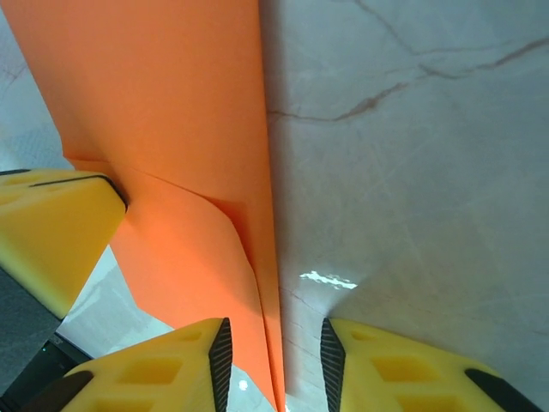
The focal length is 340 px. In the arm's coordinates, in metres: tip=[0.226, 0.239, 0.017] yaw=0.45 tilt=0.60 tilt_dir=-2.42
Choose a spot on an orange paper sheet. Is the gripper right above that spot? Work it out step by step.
Orange paper sheet: pixel (151, 85)
Spot straight below the gripper: (291, 312)
Offset right in the image ≈ -0.038 m
Offset up in the image ≈ 0.061 m
Image right, in the arm's axes = (cos(yaw), sin(yaw)) = (cos(0.45), sin(0.45)) = (0.900, 0.435)
Image up, in the arm's axes = (-sin(yaw), cos(yaw)) = (-0.435, 0.900)
Move = offset right × image right + offset up × image up = -0.038 × (0.900, 0.435) + 0.061 × (-0.435, 0.900) = (-0.061, 0.038) m
New position = tip + move = (0.226, 0.239) + (-0.061, 0.038) = (0.165, 0.277) m
Distance to move = √((-0.061)² + 0.038²) = 0.072 m
Lined up (within 0.02 m)? 0.072 ≥ 0.02, so no
